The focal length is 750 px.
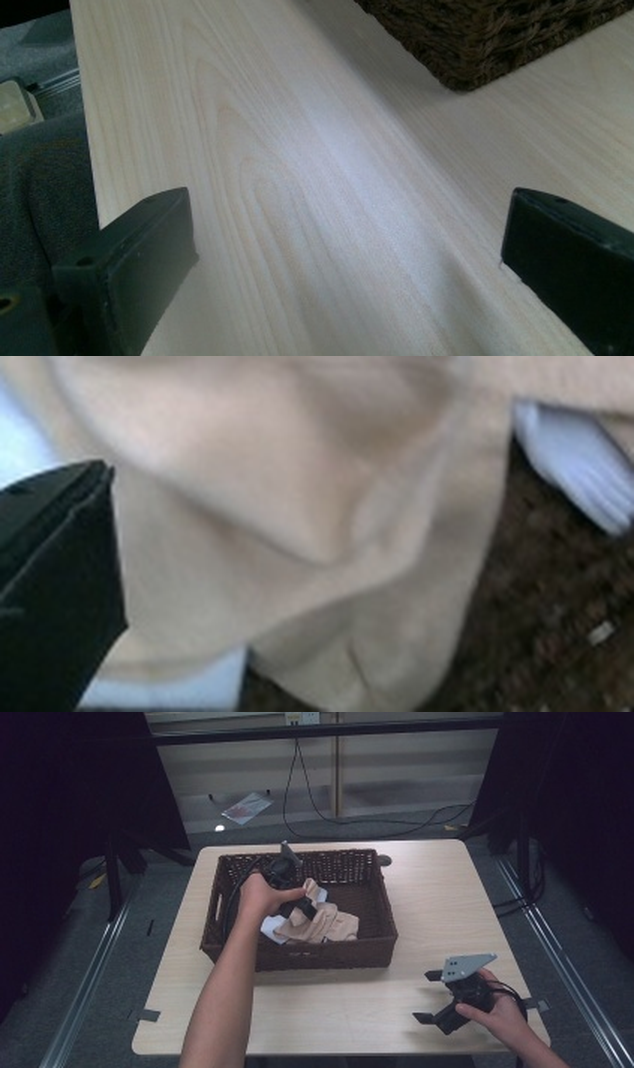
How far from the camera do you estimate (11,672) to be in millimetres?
74

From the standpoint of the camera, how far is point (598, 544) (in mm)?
209

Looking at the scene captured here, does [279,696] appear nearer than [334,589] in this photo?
No

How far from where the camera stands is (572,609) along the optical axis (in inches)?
8.27

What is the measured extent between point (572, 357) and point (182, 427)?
0.340ft

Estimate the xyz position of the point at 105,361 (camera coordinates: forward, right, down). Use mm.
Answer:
(130, -36, -30)

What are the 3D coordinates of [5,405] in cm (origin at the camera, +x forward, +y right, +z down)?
(16.7, -6.7, -2.8)

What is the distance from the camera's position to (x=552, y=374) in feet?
0.603

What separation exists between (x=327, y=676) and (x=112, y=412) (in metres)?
0.089

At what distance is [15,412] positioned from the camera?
0.167 meters

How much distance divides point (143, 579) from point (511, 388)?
0.098m

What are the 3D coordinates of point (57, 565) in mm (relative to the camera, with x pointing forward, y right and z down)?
(81, -26, 3)

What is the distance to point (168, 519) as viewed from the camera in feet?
0.497

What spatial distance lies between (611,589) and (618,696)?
4.5 centimetres

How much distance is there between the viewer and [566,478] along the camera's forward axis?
0.640 ft

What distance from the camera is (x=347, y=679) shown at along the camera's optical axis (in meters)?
0.193

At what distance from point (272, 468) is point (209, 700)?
2.44 inches

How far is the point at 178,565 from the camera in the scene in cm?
15.6

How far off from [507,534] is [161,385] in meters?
0.109

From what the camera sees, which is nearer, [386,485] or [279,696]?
[386,485]
